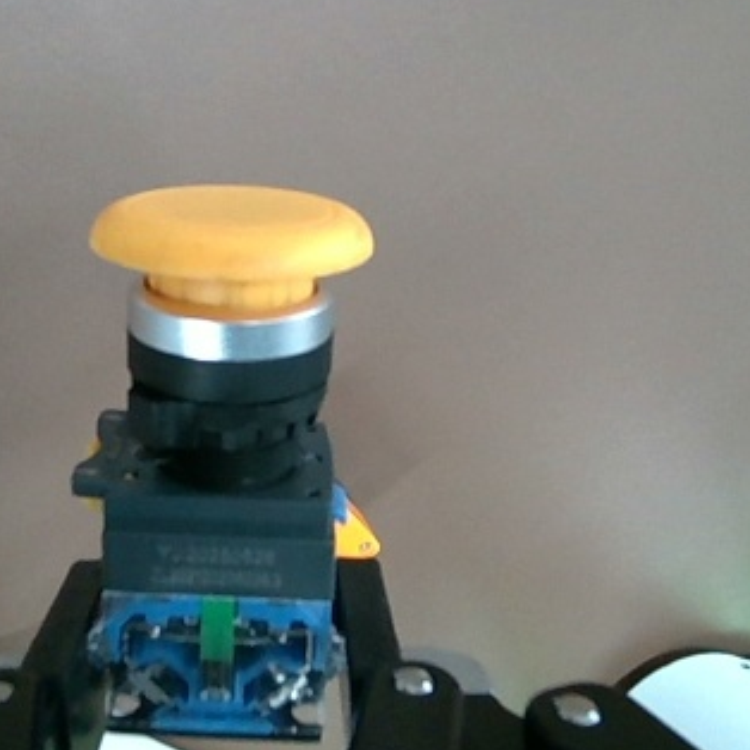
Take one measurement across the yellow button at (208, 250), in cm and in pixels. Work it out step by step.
Physical size ≈ 3.9 cm
Edges: (104, 256), (371, 242)
Apparent size = √((371 − 104)² + (256 − 242)²) = 267 px
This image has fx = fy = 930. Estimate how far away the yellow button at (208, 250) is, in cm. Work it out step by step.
Depth = focal length × physical size ÷ apparent size = 930 × 3.9 ÷ 267 = 13.6 cm
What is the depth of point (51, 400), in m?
0.470
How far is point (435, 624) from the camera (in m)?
0.575
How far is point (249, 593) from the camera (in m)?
0.131
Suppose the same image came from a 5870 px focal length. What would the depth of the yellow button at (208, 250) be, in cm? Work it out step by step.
Depth = focal length × physical size ÷ apparent size = 5870 × 3.9 ÷ 267 = 85.7 cm
